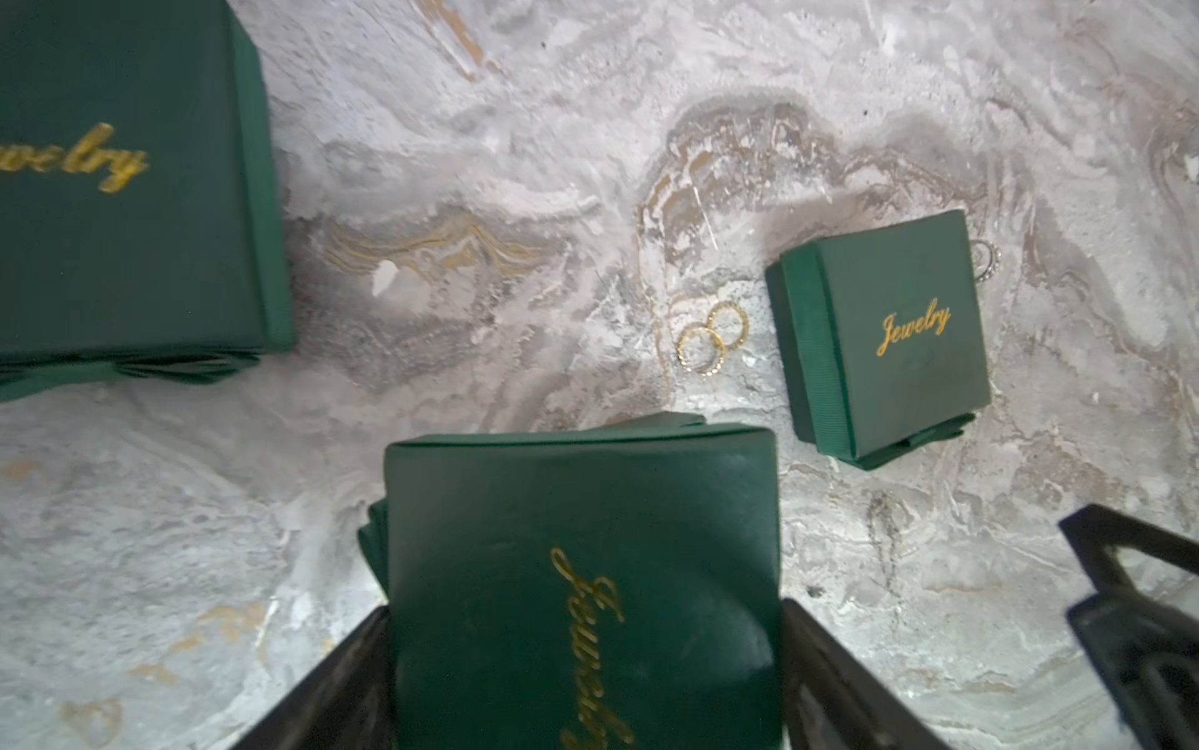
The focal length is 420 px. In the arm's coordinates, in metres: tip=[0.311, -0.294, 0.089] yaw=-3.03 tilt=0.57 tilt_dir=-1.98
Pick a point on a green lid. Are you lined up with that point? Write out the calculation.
Green lid: pixel (584, 520)
Going straight down, the gripper lands at: (589, 621)
Error right in the picture ≈ -0.005 m
Error up in the picture ≈ 0.026 m
Picture right, in the arm's axes = (cos(yaw), sin(yaw)) = (cos(-3.03), sin(-3.03)) = (-0.994, -0.111)
Picture up, in the arm's axes = (-sin(yaw), cos(yaw)) = (0.111, -0.994)
Move = error right · picture right + error up · picture up = -0.005 · (-0.994, -0.111) + 0.026 · (0.111, -0.994) = (0.008, -0.025) m
Target = tip + move = (0.311, -0.294) + (0.008, -0.025) = (0.319, -0.319) m
Distance to move = √(0.008² + (-0.025)²) = 0.026 m
Lined up (within 0.02 m)? 0.026 ≥ 0.02, so no
